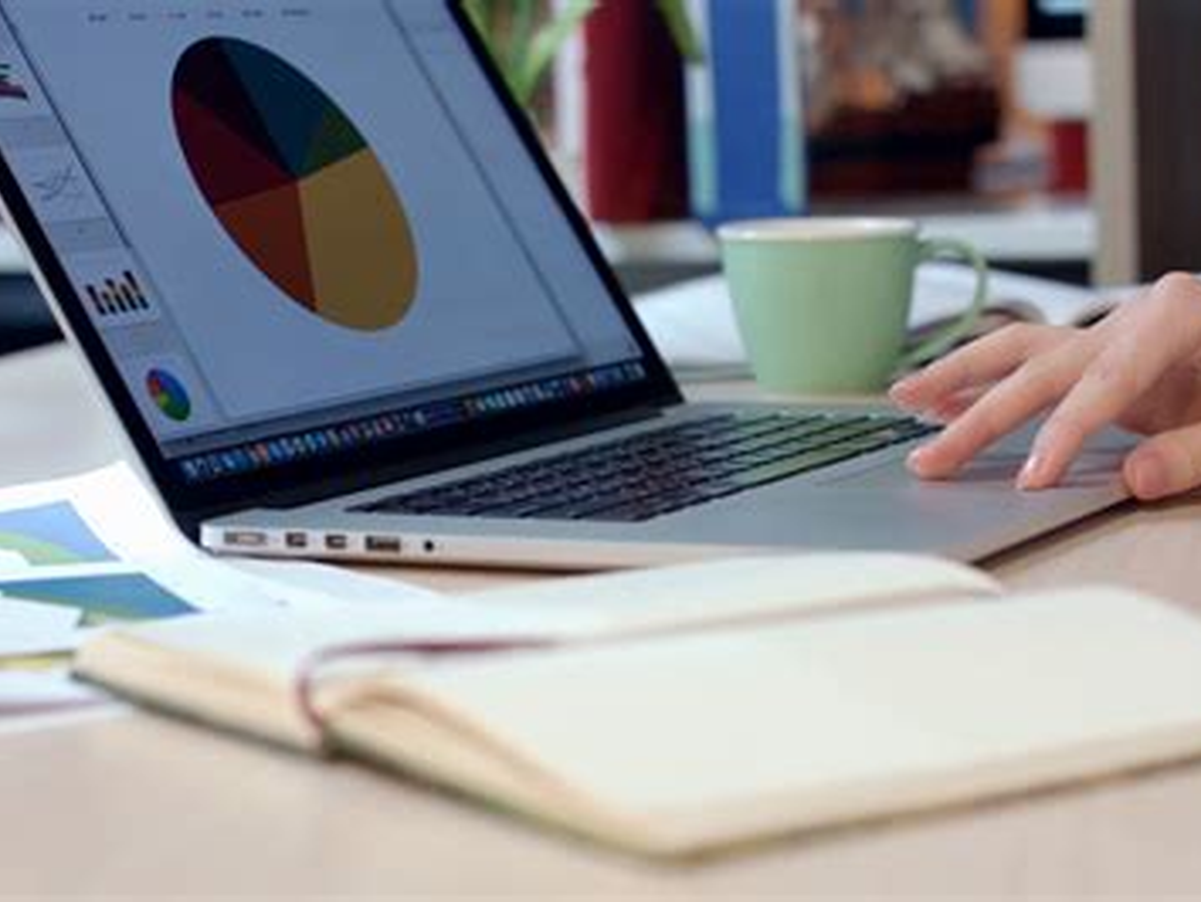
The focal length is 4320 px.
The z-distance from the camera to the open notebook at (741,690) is 996 mm.
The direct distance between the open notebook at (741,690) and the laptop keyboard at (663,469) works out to 356 mm.
